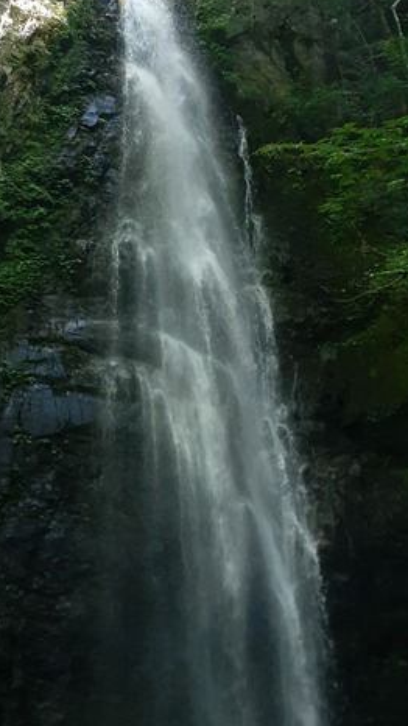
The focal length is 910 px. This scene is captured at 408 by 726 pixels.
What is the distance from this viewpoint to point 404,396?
37.0 feet

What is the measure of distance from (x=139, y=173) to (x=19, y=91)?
2103 mm

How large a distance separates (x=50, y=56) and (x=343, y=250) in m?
5.45

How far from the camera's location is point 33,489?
9408 millimetres

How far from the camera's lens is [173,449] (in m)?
10.0

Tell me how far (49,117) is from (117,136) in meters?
1.03

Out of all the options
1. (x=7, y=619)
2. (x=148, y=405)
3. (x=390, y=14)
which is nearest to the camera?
(x=7, y=619)

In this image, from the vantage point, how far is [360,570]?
9.95 metres

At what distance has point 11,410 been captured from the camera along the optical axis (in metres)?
9.80

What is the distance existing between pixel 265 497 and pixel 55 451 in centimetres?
244

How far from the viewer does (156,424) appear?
398 inches

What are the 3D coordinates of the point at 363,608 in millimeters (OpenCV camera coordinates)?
(1734, 2665, 9734)

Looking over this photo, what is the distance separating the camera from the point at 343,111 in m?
15.3

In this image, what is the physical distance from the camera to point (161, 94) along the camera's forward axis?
1488 centimetres

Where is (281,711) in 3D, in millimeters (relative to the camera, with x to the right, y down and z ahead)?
(764, 3450, 8838)

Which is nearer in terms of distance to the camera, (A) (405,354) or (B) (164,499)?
(B) (164,499)

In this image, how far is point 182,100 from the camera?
15066mm

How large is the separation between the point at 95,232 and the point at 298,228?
306 centimetres

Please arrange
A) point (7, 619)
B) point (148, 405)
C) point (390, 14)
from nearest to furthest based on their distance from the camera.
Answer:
point (7, 619) → point (148, 405) → point (390, 14)

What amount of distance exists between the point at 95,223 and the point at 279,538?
5015 mm

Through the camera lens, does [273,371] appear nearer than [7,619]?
No

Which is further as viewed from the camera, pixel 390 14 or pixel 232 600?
pixel 390 14

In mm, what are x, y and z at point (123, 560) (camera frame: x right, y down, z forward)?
(-827, 2032, 9255)
